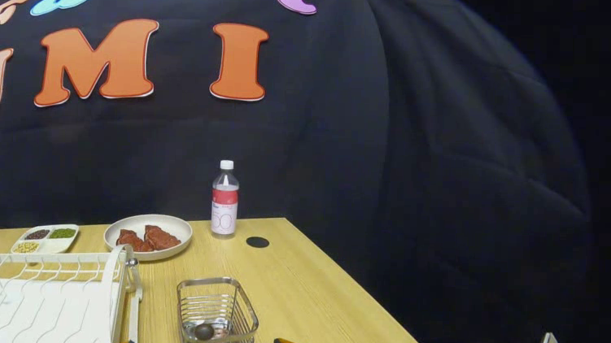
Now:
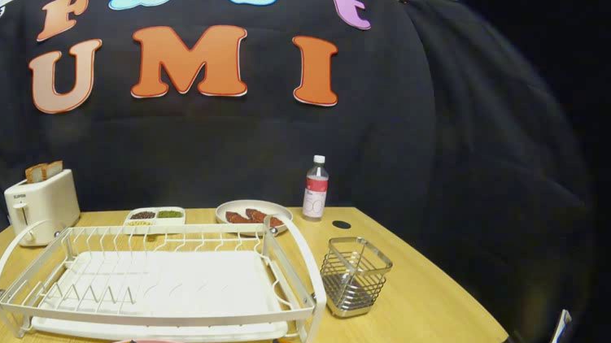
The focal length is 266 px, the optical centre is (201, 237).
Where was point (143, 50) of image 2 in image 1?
[48, 56]
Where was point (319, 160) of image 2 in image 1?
[227, 166]
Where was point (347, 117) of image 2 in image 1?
[278, 113]
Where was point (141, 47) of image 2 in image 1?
[47, 52]
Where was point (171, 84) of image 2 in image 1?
[72, 89]
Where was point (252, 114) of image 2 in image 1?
[162, 116]
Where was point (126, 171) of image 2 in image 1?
[32, 184]
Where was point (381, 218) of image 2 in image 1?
[313, 231]
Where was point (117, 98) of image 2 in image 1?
[24, 108]
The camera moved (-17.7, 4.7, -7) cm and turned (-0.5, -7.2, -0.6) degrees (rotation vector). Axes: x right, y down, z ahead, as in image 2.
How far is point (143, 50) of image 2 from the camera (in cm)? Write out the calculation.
Same point in image 1: (48, 56)
Lens distortion: too large to triangulate
Depth ≈ 57.8 cm
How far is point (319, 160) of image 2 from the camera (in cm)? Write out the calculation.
Same point in image 1: (227, 166)
Lens distortion: too large to triangulate
Depth ≈ 60.3 cm
